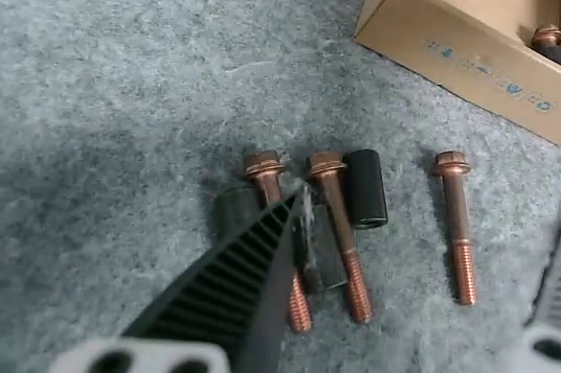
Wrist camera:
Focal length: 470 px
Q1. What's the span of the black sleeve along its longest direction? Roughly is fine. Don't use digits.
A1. four centimetres

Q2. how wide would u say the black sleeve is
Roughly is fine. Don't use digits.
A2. two centimetres

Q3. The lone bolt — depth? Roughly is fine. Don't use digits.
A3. twenty-three centimetres

